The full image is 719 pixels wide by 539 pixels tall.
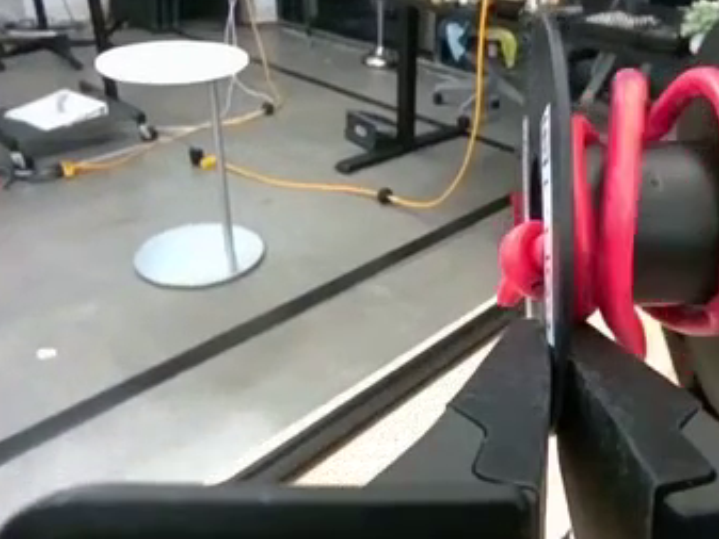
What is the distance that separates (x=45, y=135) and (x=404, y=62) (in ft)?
5.03

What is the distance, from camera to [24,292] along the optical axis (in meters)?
2.23

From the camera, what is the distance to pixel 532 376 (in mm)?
79

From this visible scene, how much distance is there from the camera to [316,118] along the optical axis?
3.62 metres

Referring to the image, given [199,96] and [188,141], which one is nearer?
[188,141]

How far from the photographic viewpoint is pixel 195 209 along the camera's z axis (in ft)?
8.90

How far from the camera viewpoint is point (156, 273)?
7.498 feet

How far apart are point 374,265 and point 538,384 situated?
2.26m

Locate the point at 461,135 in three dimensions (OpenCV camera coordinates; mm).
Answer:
(516, -672, 3394)

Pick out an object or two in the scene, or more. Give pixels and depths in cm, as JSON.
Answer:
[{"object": "spool", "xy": [700, 224], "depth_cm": 11.2}]

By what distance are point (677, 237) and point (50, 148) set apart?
3.33m

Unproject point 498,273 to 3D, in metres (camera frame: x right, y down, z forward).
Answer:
(0.470, 0.014, 2.289)

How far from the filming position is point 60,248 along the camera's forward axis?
246.6cm

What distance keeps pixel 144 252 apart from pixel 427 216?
100.4cm

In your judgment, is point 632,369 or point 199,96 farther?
point 199,96

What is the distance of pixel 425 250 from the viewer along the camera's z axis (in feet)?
7.95

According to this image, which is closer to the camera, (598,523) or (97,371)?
(598,523)

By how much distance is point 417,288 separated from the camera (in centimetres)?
221.6
